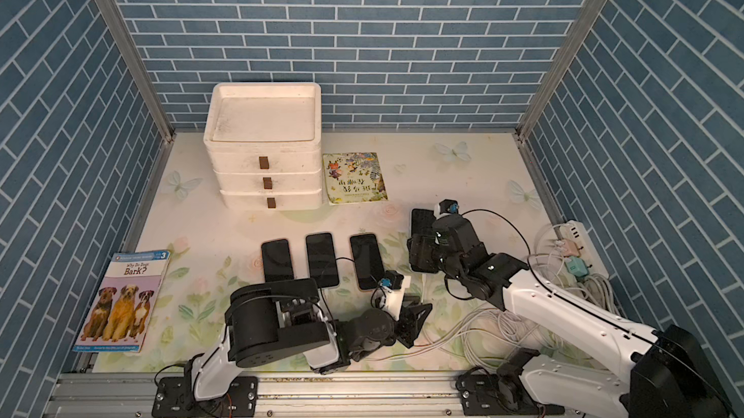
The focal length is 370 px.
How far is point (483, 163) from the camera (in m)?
1.16
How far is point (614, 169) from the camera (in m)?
0.88
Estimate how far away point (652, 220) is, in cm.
78.2
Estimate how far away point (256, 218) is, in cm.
101.8
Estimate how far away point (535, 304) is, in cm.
54.0
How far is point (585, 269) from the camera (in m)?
0.92
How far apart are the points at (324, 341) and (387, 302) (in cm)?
28.2
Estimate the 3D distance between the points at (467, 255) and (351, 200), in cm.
44.6
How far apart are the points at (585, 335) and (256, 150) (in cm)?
67.8
